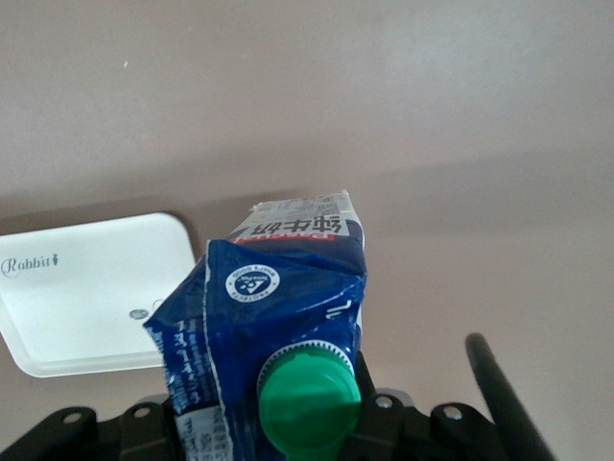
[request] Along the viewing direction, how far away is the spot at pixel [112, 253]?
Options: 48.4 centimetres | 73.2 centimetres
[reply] 48.4 centimetres
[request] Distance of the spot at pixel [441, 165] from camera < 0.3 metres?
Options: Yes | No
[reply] No
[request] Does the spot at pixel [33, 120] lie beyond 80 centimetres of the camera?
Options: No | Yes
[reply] No
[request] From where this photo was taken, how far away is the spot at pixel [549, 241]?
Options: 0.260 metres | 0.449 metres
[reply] 0.449 metres
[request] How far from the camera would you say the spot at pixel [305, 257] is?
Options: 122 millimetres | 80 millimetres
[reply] 122 millimetres
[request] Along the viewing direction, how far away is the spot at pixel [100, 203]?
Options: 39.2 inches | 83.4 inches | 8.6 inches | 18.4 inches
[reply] 18.4 inches
